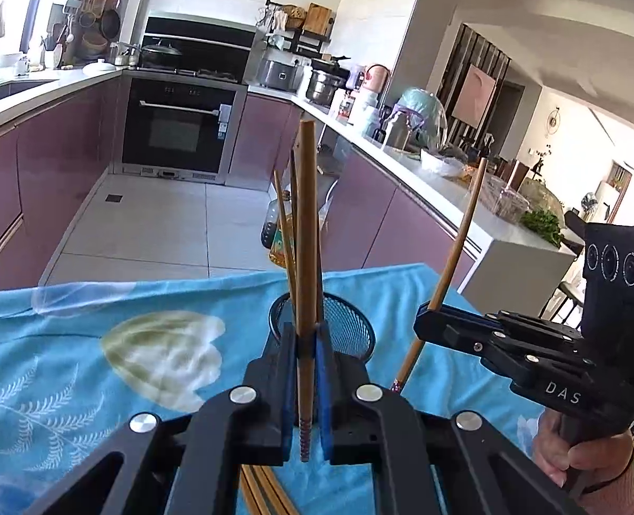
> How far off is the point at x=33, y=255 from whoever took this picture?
Roughly 0.880m from the viewpoint.
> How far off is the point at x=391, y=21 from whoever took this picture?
Roughly 1.559m from the viewpoint.
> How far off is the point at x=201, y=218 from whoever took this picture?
Roughly 1.922m from the viewpoint.
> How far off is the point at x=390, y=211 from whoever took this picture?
Roughly 1.070m from the viewpoint.
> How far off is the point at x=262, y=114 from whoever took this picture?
Roughly 2.140m from the viewpoint.
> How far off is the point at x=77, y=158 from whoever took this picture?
Roughly 1.274m from the viewpoint.
